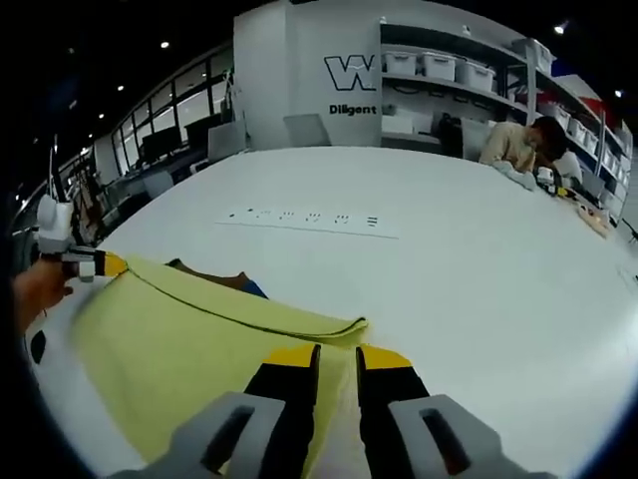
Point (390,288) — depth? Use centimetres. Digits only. 18.8
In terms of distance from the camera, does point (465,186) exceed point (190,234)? yes
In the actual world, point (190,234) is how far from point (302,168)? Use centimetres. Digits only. 34.0
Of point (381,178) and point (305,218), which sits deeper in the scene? point (381,178)
